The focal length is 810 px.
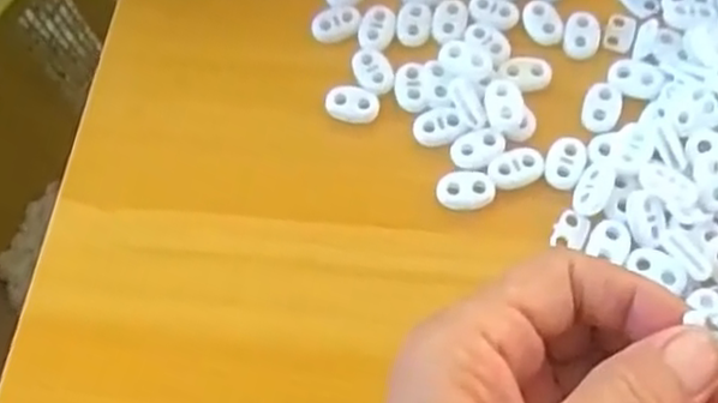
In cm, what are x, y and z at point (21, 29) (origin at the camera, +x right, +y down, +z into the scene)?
(-31.4, -16.0, 75.1)

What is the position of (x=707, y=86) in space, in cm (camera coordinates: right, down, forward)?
(13.8, -4.5, 31.9)

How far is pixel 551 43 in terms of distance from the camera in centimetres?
34.9

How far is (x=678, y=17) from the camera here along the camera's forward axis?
346 millimetres

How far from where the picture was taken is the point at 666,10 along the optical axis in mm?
349

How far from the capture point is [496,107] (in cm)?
32.7

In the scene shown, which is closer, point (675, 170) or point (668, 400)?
point (668, 400)

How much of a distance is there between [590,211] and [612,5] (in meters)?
0.101

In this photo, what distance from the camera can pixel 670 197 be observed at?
1.009 ft

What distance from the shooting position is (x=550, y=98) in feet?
1.104

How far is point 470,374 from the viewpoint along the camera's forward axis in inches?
7.93

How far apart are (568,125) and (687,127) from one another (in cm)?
4.5

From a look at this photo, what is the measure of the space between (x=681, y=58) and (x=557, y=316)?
170 mm

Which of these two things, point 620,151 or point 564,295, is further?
point 620,151

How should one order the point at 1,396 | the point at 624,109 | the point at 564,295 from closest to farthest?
the point at 564,295
the point at 1,396
the point at 624,109

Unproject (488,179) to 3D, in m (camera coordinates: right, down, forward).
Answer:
(0.052, -0.009, 0.323)

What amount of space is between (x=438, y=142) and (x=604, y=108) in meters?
0.070

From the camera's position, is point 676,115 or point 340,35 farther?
point 340,35

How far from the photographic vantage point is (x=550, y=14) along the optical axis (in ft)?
1.153

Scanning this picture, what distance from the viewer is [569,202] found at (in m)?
0.318

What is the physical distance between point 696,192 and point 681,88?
0.149 feet

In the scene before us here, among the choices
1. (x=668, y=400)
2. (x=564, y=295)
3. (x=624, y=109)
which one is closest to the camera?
(x=668, y=400)

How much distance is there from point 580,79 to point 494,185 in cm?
6.3
